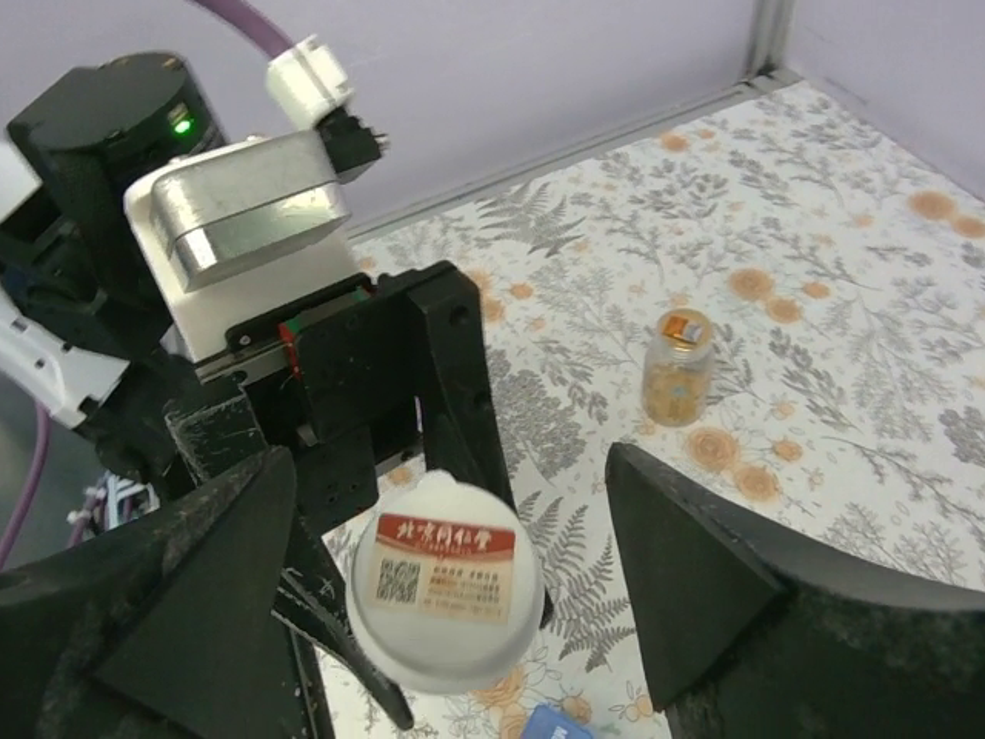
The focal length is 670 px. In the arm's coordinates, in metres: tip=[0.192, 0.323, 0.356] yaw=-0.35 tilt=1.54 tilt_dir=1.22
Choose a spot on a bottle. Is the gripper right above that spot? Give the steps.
Bottle: pixel (679, 357)
Where the gripper would land: (453, 470)
Offset right in the image ≈ 0.120 m
Offset up in the image ≈ 0.222 m
Image right, in the arm's axes = (cos(yaw), sin(yaw)) = (cos(-0.35), sin(-0.35)) = (0.939, -0.343)
Image up, in the arm's axes = (-sin(yaw), cos(yaw)) = (0.343, 0.939)
Move = offset right × image right + offset up × image up = 0.120 × (0.939, -0.343) + 0.222 × (0.343, 0.939) = (0.189, 0.167) m
Target = tip + move = (0.192, 0.323) + (0.189, 0.167) = (0.381, 0.490) m
Length of the move = √(0.189² + 0.167²) = 0.252 m
Lined up (within 0.02 m)? 0.252 ≥ 0.02, so no
